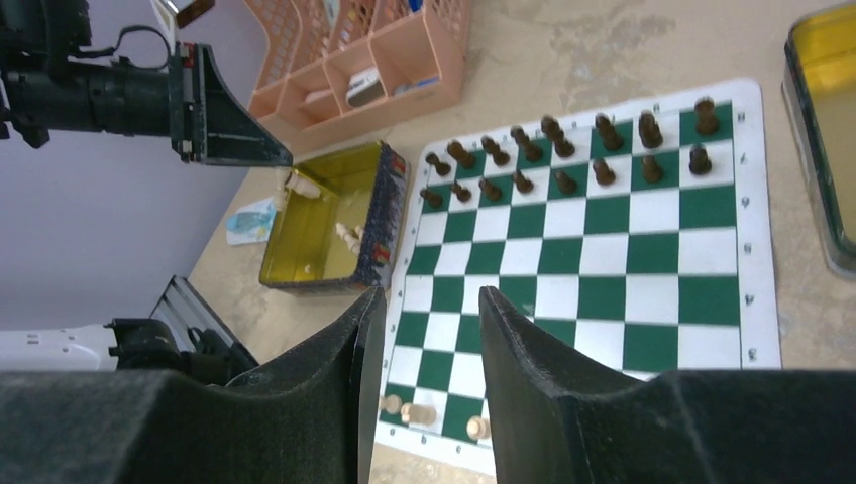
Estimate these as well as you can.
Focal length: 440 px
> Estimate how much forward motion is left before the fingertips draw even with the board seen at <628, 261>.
Something like 12.8 cm.
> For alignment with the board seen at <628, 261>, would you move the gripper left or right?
Should be right.
